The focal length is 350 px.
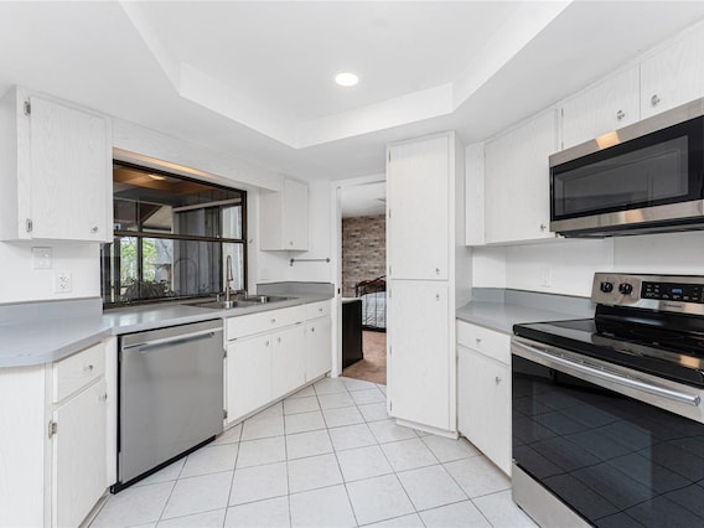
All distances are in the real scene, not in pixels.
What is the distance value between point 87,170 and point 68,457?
145 cm

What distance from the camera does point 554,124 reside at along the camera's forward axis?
1.92 meters

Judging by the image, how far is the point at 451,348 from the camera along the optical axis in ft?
7.76

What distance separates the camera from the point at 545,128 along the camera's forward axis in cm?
197

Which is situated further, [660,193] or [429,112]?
[429,112]

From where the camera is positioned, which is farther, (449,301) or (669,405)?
(449,301)

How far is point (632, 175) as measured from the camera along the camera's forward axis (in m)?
1.40

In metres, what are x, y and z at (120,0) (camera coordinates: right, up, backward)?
(-0.82, 0.94, -1.29)

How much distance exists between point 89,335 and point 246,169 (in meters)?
1.89

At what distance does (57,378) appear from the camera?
1.47 m

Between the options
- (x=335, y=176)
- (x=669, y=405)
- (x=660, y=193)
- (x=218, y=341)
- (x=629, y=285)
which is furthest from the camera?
(x=335, y=176)

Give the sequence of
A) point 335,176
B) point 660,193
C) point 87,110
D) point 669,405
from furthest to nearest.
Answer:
1. point 335,176
2. point 87,110
3. point 660,193
4. point 669,405

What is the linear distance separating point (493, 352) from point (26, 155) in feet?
8.57

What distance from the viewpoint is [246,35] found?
1699 mm

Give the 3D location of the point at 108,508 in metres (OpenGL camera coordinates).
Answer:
(-1.20, -1.21, -1.79)

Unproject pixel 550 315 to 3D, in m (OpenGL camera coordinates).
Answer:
(1.21, -0.31, -2.08)

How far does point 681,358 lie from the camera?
40.2 inches

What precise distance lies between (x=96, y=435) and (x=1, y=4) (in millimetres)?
1794

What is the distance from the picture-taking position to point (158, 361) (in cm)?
207

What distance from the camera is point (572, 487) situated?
136 centimetres

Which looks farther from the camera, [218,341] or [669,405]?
[218,341]

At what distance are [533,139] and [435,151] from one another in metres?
0.63

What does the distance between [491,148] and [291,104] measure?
143 centimetres
